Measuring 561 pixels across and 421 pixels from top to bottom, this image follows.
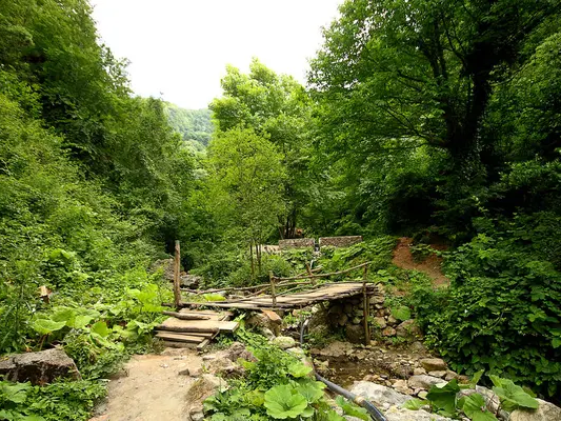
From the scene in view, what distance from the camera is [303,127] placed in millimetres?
16065

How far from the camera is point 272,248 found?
564 inches

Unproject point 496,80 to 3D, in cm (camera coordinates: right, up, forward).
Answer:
(625, 376, 778)

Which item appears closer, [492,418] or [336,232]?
[492,418]

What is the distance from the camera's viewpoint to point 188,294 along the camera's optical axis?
810 cm

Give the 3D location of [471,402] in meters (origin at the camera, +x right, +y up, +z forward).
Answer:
(2.01, -2.03, 2.84)

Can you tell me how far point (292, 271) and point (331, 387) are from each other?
22.5 feet

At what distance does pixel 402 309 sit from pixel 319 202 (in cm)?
866

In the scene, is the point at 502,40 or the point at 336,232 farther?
the point at 336,232

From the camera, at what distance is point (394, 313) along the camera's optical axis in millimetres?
7561

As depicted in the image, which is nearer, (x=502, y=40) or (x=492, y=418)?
(x=492, y=418)

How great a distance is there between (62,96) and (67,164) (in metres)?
2.96

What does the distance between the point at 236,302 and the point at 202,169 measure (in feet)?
43.8

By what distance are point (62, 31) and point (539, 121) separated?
15.6 m

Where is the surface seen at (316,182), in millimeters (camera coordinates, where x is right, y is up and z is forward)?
(2073, 1608, 15628)

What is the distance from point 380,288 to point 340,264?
2827 mm

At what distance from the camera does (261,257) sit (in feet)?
38.9

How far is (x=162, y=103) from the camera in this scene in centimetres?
1520

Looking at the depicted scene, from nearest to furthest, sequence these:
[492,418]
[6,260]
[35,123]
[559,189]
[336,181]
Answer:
[492,418] < [6,260] < [559,189] < [35,123] < [336,181]

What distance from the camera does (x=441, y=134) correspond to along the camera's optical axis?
30.3ft

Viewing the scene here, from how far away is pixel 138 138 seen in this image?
506 inches

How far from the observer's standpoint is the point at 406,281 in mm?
8701

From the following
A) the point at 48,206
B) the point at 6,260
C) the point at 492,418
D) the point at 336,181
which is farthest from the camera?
the point at 336,181
